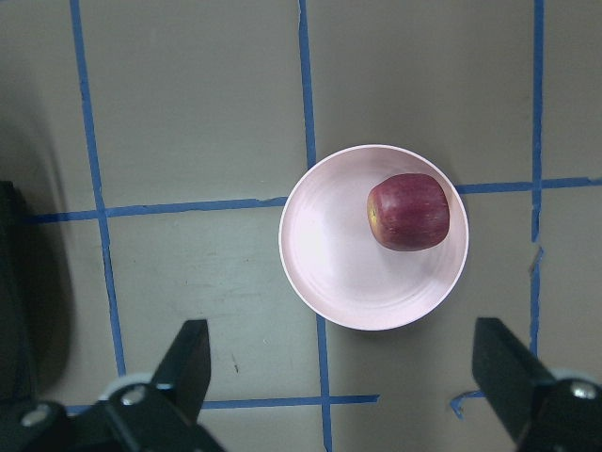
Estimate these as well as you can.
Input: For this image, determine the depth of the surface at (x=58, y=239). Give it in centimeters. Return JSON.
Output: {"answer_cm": 49.7}
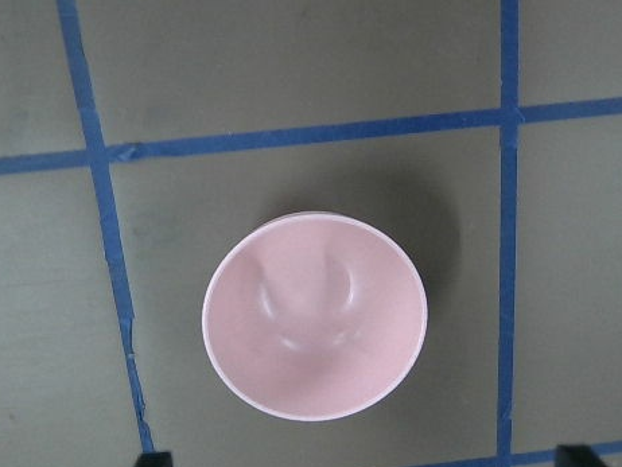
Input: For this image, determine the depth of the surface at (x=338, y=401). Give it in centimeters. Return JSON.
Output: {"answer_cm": 35.2}
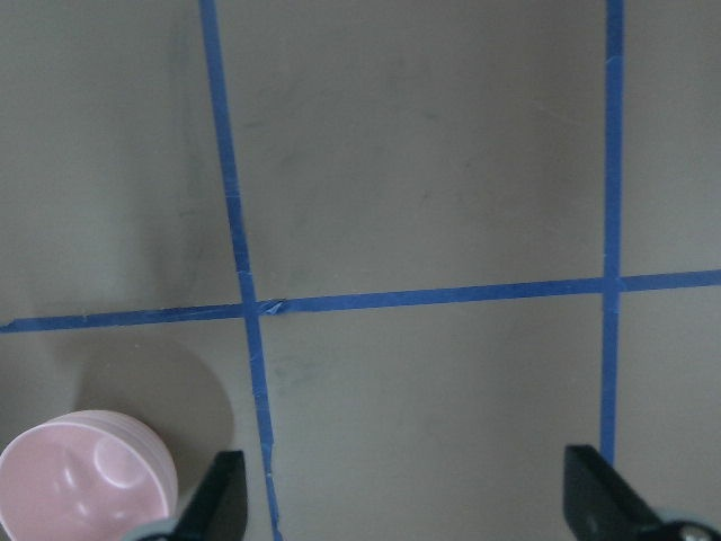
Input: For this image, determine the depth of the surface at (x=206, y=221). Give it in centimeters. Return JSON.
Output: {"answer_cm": 34.0}
